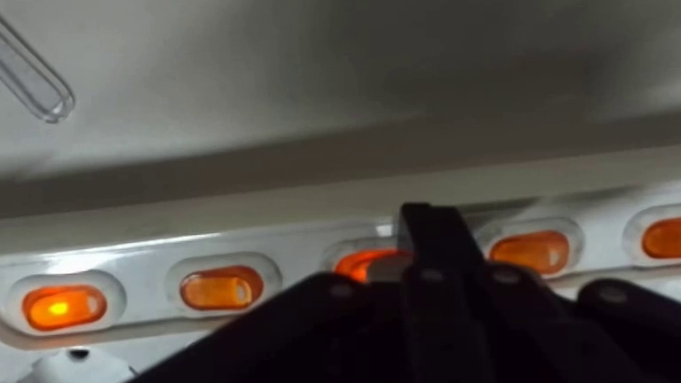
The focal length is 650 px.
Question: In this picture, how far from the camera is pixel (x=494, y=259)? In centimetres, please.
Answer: 17.6 cm.

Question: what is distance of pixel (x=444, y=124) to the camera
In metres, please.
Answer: 0.202 m.

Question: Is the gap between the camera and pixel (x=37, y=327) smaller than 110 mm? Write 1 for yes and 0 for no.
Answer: 0

